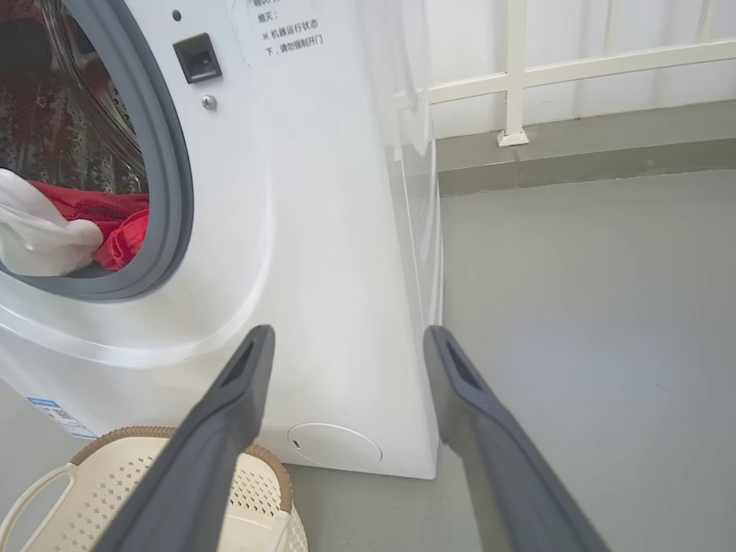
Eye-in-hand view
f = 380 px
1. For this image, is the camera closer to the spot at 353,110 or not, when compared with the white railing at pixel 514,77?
Yes
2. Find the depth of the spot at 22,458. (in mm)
527 mm
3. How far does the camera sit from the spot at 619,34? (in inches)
29.9 in
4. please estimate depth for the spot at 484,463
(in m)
0.069 m
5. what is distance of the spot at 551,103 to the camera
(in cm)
87.5 cm
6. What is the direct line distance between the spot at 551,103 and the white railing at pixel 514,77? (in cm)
16.0 cm
